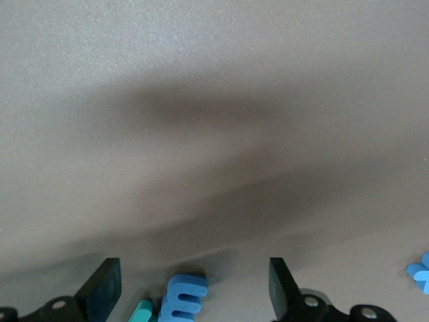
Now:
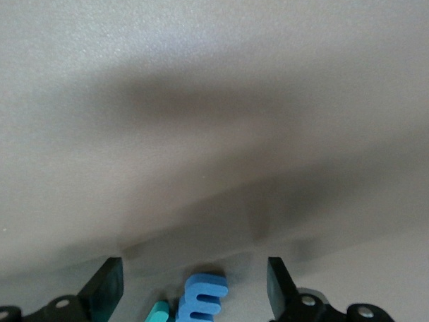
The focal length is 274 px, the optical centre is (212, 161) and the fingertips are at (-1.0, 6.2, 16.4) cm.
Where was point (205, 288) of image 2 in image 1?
[186, 288]
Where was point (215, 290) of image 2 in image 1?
[195, 290]
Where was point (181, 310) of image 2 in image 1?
[164, 308]
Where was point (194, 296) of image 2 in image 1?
[176, 296]
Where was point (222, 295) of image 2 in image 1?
[202, 295]
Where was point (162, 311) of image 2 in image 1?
[146, 309]
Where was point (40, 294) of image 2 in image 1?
[37, 292]
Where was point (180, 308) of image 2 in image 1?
[162, 306]
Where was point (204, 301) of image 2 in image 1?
[186, 300]
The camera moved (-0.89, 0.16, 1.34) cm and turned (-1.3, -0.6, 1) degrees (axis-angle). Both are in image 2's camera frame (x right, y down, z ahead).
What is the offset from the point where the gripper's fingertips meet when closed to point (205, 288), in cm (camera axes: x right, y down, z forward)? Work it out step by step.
Match in image 1: (186, 288)
Lens distortion: small
Corrected for the turn = (186, 288) rotated by (1.3, 0.6, -1) degrees = (191, 281)
Parallax in x = 191 - 205 = -14 px
Pixels from centre = 191 - 212 = -21 px
Depth = (focal length * move right - pixels from centre * move ahead) / parallax = (274 * (-0.89) - (-21) * 1.34) / (-14) = (-243.86 - (-28.14)) / (-14) = -215.72 / (-14) = 15.4 cm
Right of the camera = (x - centre x) * depth / focal length = (205 - 212) * 15.4 / 274 = -0.4 cm
Down from the camera = (y - centre y) * depth / focal length = (288 - 161) * 15.4 / 274 = 7.1 cm
Offset = (right, down, depth) - fingertips = (-0.4, 7.1, 15.4) - (-1.0, 6.2, 16.4) = (0.6, 0.9, -1.0) cm
Between the fingers? yes
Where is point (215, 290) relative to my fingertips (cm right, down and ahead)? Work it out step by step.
Match in image 1: (195, 290)
Lens distortion: small
Corrected for the turn = (195, 290) rotated by (1.3, 0.6, -1) degrees = (200, 283)
Parallax in x = 200 - 215 = -15 px
Pixels from centre = 200 - 212 = -12 px
Depth = (focal length * move right - pixels from centre * move ahead) / parallax = (274 * (-0.89) - (-12) * 1.34) / (-15) = (-243.86 - (-16.08)) / (-15) = -227.78 / (-15) = 15.2 cm
Right of the camera = (x - centre x) * depth / focal length = (215 - 212) * 15.2 / 274 = 0.2 cm
Down from the camera = (y - centre y) * depth / focal length = (290 - 161) * 15.2 / 274 = 7.2 cm
Offset = (right, down, depth) - fingertips = (0.2, 7.2, 15.2) - (-1.0, 6.2, 16.4) = (1.2, 1.0, -1.2) cm
Between the fingers? yes
